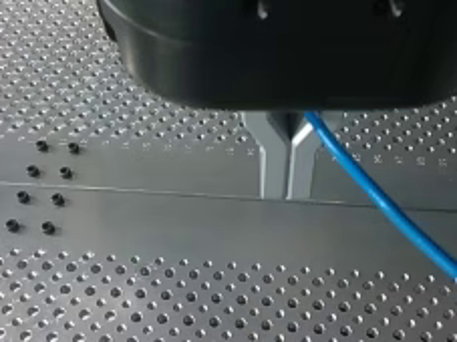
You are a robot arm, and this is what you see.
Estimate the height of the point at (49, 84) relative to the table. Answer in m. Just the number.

0.000

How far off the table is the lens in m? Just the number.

0.437

